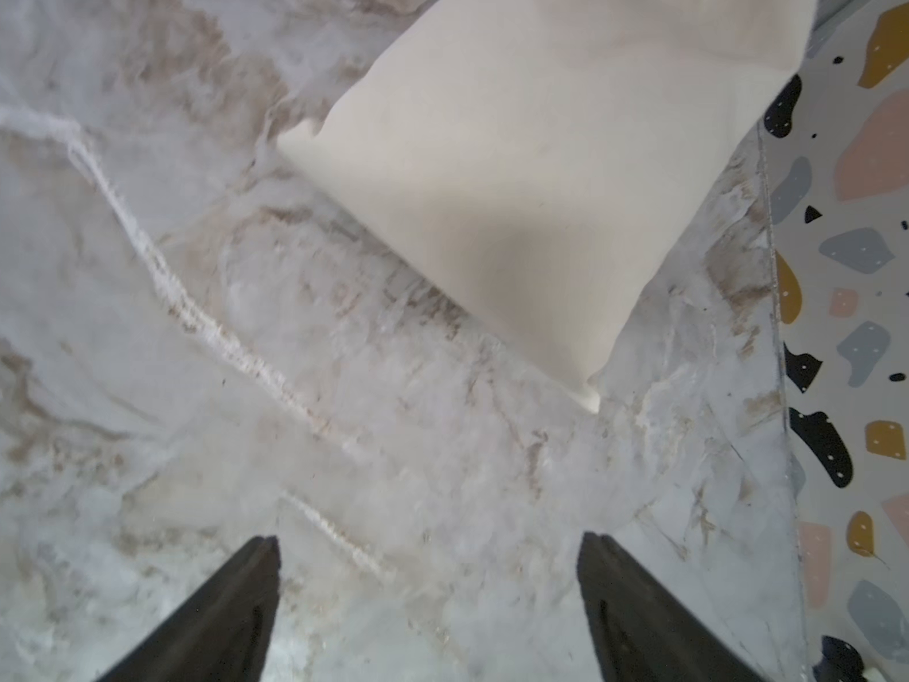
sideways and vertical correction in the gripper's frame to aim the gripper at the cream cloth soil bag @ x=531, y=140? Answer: 3.4 cm right, then 8.5 cm up
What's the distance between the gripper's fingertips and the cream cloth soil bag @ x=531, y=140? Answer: about 12.9 cm
